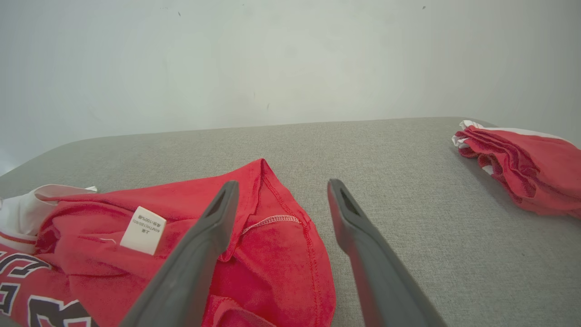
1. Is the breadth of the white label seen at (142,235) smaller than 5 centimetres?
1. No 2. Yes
2
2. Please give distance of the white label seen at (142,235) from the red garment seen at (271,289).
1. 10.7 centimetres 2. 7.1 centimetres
1
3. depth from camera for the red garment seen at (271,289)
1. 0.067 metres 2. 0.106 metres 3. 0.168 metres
3
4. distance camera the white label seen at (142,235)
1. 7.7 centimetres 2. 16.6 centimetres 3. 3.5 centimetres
2
